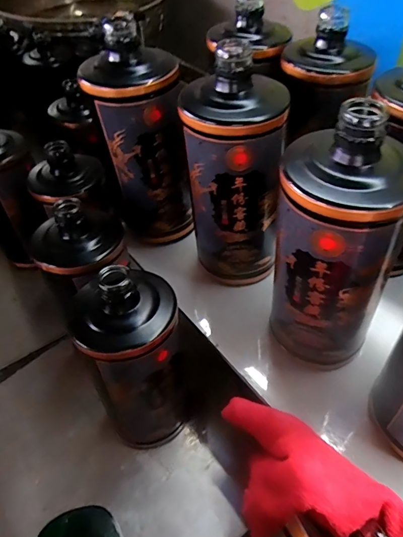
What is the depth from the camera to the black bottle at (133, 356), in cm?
33.9
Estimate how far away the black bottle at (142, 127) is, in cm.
36.2
